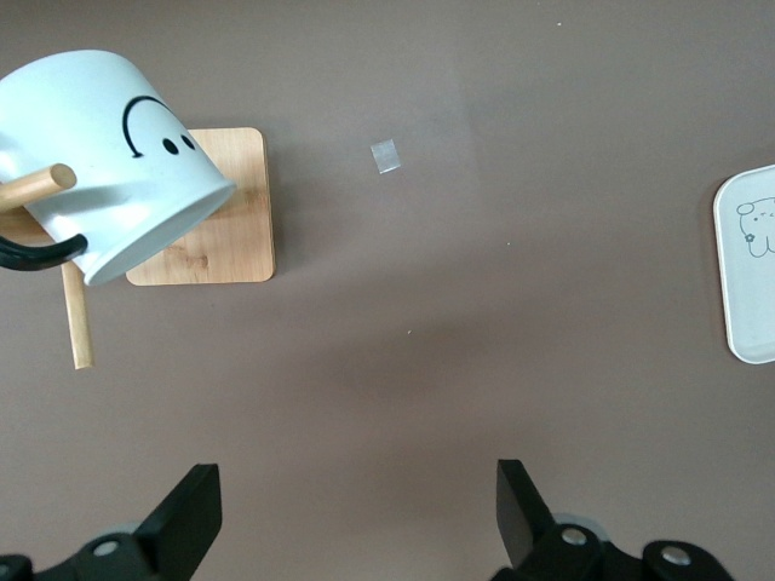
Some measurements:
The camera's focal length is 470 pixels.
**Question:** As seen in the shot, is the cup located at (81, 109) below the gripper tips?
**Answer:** No.

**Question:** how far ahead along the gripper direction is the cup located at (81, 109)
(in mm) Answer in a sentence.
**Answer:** Along the tool axis, the cup located at (81, 109) sits beyond the tool tip by 55 mm.

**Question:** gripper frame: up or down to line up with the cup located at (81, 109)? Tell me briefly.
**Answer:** Move up.

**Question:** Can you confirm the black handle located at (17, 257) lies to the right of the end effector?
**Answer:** no

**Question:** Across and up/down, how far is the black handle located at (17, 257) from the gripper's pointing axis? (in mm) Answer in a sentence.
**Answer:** Move the gripper 151 mm to the left and 75 mm up.

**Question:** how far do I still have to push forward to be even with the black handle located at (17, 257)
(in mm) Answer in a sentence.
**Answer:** The gripper's remaining advance to be level with the black handle located at (17, 257) is 43 mm.

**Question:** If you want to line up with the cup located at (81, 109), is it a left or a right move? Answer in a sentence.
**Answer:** To center on the cup located at (81, 109), the arm must translate left.

